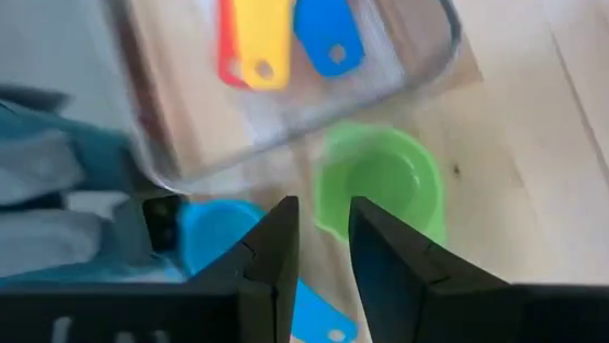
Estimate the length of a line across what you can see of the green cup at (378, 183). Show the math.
Actual span ≈ 8.3 cm
Opposite edges: (315, 180), (443, 187)
Apparent span = √((443 − 315)² + (187 − 180)²) = 128 px
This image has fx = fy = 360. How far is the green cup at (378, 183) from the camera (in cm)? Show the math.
Depth = focal length × actual span ÷ apparent span = 360 × 8.3 ÷ 128 = 23.3 cm
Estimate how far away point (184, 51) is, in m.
0.28
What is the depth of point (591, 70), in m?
0.20
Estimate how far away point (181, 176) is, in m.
0.28
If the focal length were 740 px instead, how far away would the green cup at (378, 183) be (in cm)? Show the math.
Depth = focal length × actual span ÷ apparent span = 740 × 8.3 ÷ 128 = 48.0 cm
